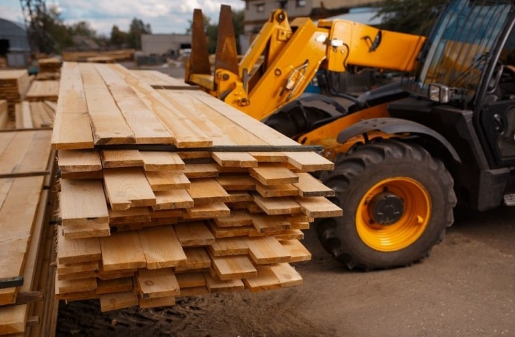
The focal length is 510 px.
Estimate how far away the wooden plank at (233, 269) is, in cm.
281.2
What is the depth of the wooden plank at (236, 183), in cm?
291.4
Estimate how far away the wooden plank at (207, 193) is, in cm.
271.5
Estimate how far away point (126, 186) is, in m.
2.459
